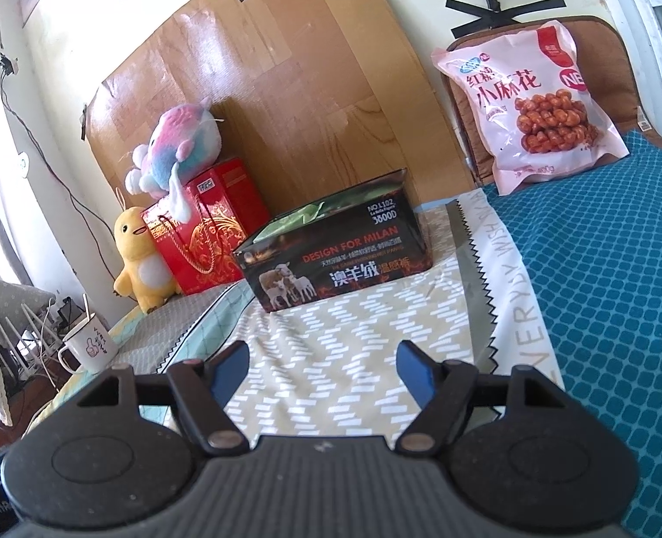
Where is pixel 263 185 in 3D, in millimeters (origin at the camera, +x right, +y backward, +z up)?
(-125, -583, 156)

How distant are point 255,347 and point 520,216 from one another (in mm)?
307

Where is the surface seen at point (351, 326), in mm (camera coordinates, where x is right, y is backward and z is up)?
(18, -279, -50)

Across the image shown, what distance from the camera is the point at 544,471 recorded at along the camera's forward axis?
4.1cm

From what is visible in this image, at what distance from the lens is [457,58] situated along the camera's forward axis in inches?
14.54

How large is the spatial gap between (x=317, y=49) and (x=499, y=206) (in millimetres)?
361

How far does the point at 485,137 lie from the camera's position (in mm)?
380

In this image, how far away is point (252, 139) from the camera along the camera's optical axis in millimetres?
542

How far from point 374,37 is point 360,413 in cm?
49.2

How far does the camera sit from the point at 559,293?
0.187m

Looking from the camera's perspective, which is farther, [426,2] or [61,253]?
[61,253]

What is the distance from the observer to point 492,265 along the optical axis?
259mm

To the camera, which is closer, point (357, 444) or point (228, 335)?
point (357, 444)

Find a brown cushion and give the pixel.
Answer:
[613,42]

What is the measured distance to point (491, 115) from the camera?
1.165ft

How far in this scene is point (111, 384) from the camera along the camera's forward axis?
0.230 ft

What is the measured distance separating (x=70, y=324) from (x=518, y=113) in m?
1.057
